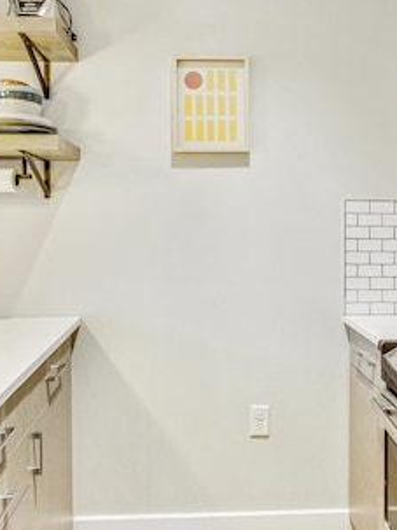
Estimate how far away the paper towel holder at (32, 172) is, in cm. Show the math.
Edge pixels: (44, 158), (44, 198)
Actual span ~ 14.9 cm
Span in pixels = 198 - 158 = 40 px
Focal length ~ 470 px
Depth = focal length * actual span / span in pixels = 470 * 14.9 / 40 = 175.1 cm
